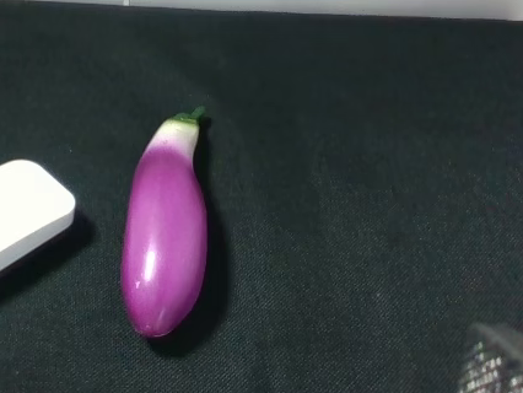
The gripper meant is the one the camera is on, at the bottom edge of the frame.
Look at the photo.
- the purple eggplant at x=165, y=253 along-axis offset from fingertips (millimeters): 283
